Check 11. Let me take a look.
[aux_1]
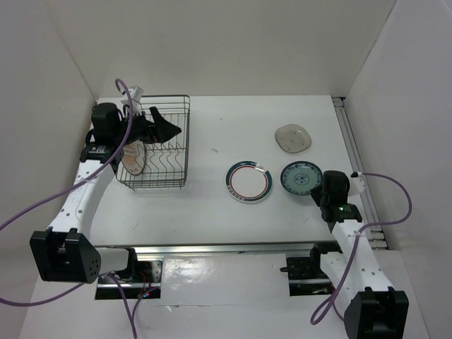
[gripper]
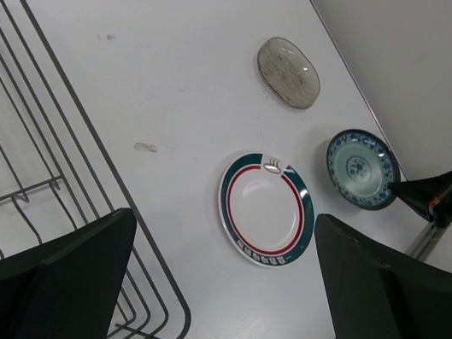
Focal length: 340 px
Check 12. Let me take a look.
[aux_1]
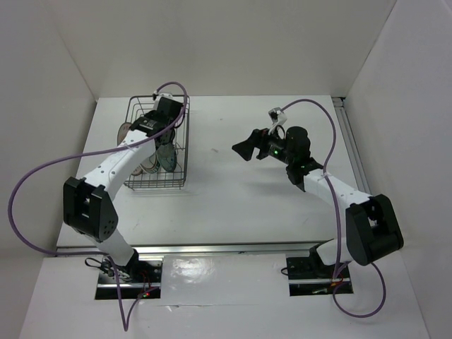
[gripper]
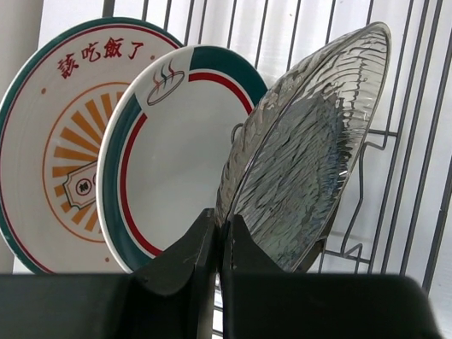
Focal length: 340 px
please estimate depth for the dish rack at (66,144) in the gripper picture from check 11 It's 39.9 cm away.
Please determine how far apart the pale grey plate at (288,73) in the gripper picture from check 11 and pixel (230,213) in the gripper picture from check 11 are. The distance is about 33.2 cm.
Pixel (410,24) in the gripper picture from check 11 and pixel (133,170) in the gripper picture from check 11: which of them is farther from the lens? Pixel (410,24) in the gripper picture from check 11.
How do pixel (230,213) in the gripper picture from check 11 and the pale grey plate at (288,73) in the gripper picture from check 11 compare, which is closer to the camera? That would be pixel (230,213) in the gripper picture from check 11.
